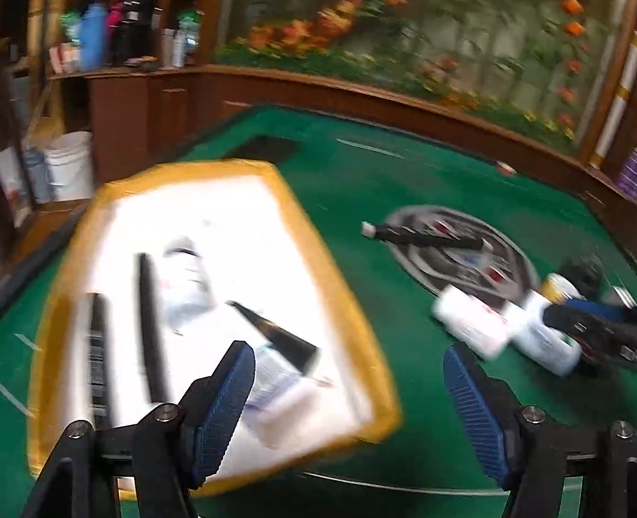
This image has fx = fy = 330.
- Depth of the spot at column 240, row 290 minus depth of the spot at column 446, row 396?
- 4.3 cm
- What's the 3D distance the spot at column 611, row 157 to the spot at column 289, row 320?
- 177.0 cm
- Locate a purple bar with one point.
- The camera can't see the purple bar from here.
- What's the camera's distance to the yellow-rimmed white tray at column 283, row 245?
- 28.9 cm
